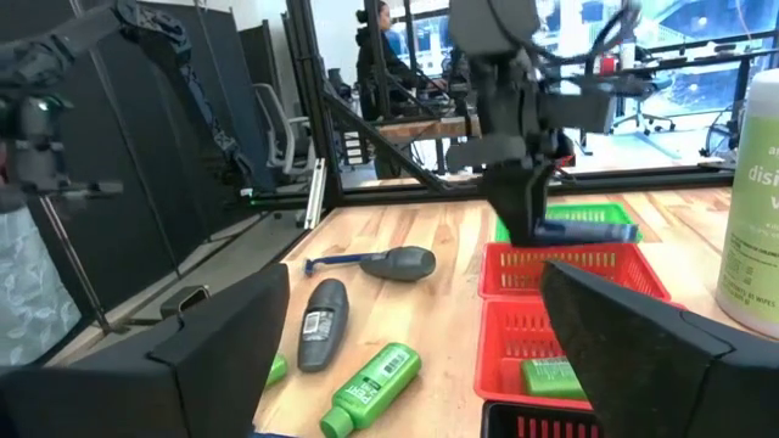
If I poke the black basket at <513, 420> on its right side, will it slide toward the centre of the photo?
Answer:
yes
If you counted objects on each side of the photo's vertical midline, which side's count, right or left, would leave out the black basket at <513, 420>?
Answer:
left
